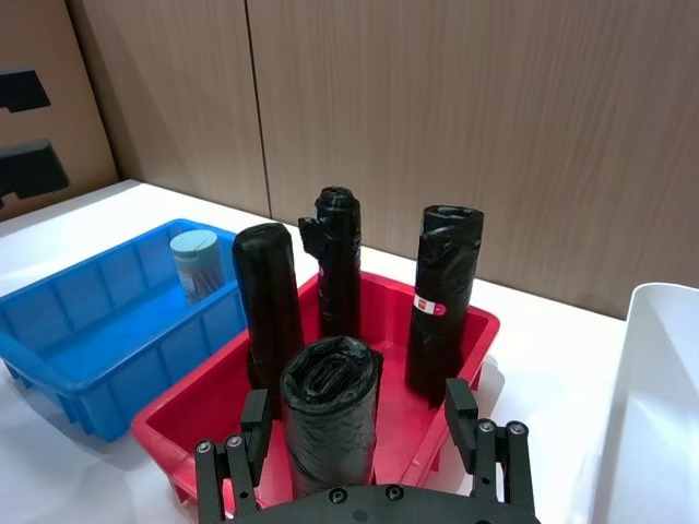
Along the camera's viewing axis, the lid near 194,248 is 447 millimeters out.
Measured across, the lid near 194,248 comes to 47 millimeters.
